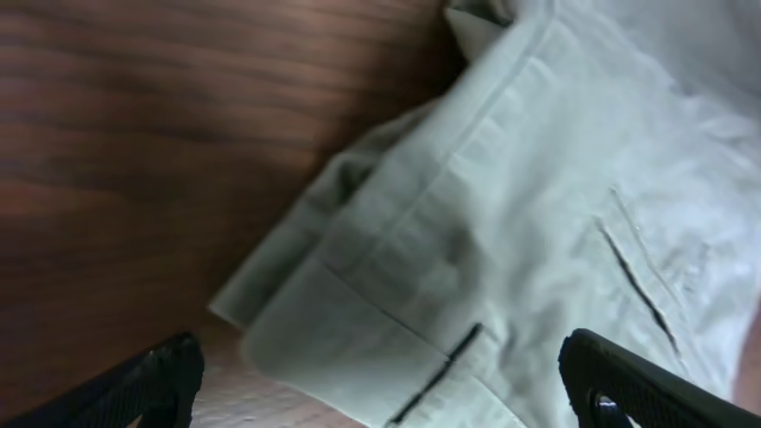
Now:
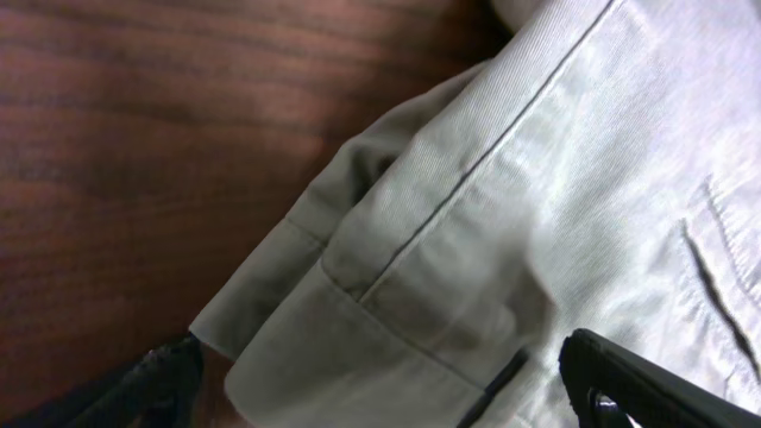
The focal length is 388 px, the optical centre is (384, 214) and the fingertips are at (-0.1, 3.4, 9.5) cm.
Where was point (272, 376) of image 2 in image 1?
[279, 341]
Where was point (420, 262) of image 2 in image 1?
[392, 251]
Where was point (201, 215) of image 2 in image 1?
[216, 217]
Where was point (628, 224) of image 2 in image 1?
[551, 220]
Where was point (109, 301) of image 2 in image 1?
[141, 286]
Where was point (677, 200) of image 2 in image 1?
[588, 202]
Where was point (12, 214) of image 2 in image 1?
[69, 215]
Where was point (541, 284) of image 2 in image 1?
[486, 268]
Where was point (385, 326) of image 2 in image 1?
[367, 301]
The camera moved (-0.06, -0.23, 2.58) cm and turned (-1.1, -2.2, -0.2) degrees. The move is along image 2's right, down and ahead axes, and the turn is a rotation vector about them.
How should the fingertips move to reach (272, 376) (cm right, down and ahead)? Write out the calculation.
Match in image 1: (279, 341)
Lens distortion: small
With the camera's turn undone = (279, 341) rotated by (1.1, 2.2, 0.2) degrees = (295, 331)
Shift in y = 331 - 376 = -45 px
Pixels from centre = 331 - 214 = 117 px
Depth = (focal length × move down - pixels from centre × move ahead) / shift = (388 × (-0.23) - 117 × 2.58) / (-45) = (-89.24 - 301.86) / (-45) = -391.1 / (-45) = 8.7 cm
Right of the camera = (x - centre x) × depth / focal length = (272 - 384) × 8.7 / 388 = -2.5 cm
Down from the camera = (y - centre y) × depth / focal length = (376 - 214) × 8.7 / 388 = 3.6 cm
Offset = (right, down, depth) - fingertips = (-2.5, 3.6, 8.7) - (-0.1, 3.4, 9.5) = (-2.4, 0.2, -0.8) cm
Between the fingers? maybe
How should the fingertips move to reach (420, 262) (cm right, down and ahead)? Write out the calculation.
Match in image 1: (392, 251)
Lens distortion: small
With the camera's turn undone = (392, 251) rotated by (1.1, 2.2, 0.2) degrees = (407, 244)
Shift in y = 244 - 262 = -18 px
Pixels from centre = 244 - 214 = 30 px
Depth = (focal length × move down - pixels from centre × move ahead) / shift = (388 × (-0.23) - 30 × 2.58) / (-18) = (-89.24 - 77.4) / (-18) = -166.64 / (-18) = 9.3 cm
Right of the camera = (x - centre x) × depth / focal length = (420 - 384) × 9.3 / 388 = 0.9 cm
Down from the camera = (y - centre y) × depth / focal length = (262 - 214) × 9.3 / 388 = 1.2 cm
Offset = (right, down, depth) - fingertips = (0.9, 1.2, 9.3) - (-0.1, 3.4, 9.5) = (1.0, -2.2, -0.2) cm
Between the fingers? no
